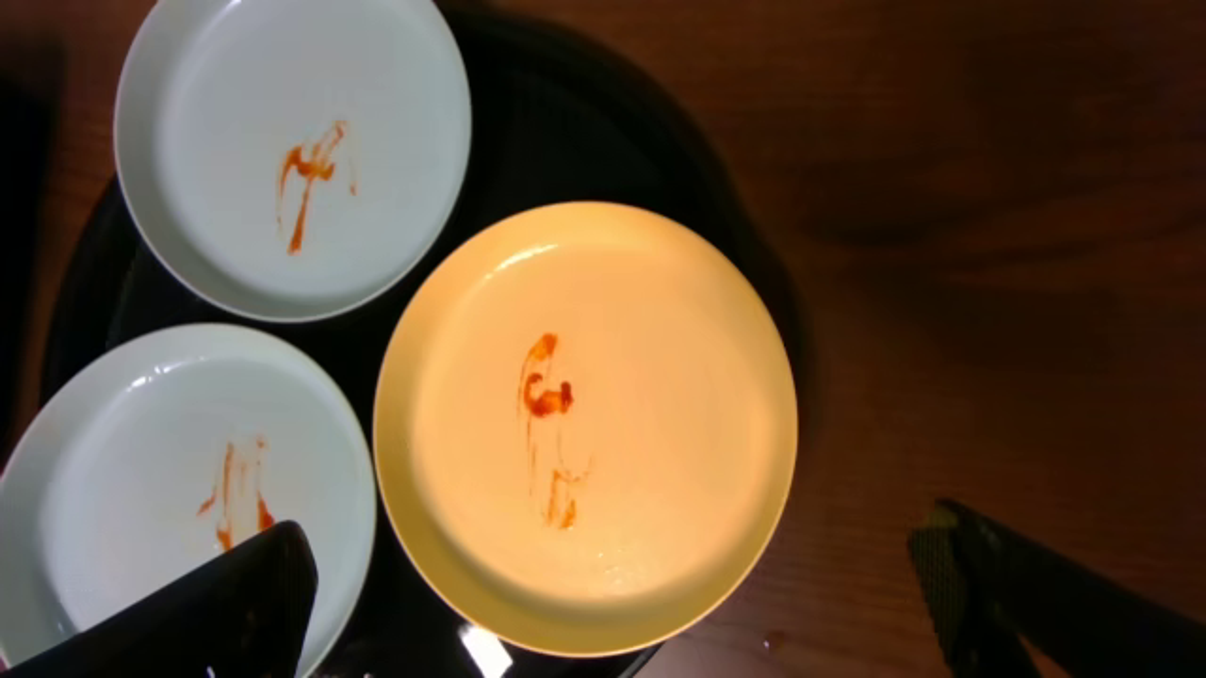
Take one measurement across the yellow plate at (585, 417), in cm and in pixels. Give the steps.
True span ~ 18.0 cm
Opposite edges: (375, 430), (796, 430)
Apparent span = 796 - 375 = 421 px
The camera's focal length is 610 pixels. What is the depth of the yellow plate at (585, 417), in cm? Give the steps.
Depth = focal length * true span / apparent span = 610 * 18.0 / 421 = 26.1 cm
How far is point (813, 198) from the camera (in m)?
0.278
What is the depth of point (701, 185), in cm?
28.2
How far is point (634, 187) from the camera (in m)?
0.288
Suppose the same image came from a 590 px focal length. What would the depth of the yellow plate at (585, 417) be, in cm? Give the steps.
Depth = focal length * true span / apparent span = 590 * 18.0 / 421 = 25.2 cm
